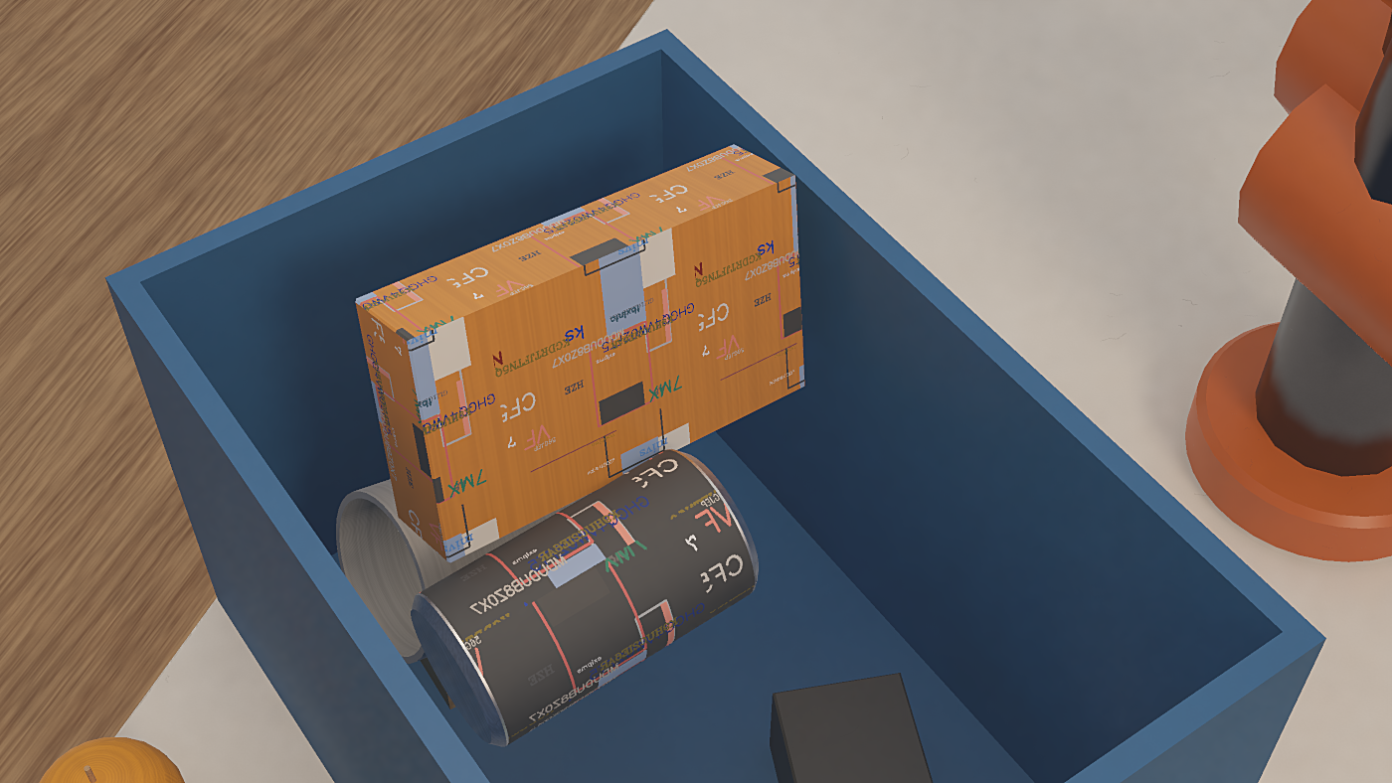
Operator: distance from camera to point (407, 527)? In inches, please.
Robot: Its depth is about 29.4 in.
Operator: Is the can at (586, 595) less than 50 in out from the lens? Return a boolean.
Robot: True
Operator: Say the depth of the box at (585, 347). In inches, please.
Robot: 27.2 in, roughly.
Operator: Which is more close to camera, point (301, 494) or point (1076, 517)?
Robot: Pretty sure it's point (1076, 517).
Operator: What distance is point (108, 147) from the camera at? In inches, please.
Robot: Approximately 82.8 in.
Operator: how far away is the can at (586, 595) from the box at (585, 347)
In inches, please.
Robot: Roughly 3.6 in in a straight line.
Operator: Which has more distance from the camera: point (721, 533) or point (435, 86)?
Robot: The farther one is point (435, 86).
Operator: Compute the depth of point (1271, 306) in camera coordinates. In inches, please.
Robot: Depth: 39.5 in.
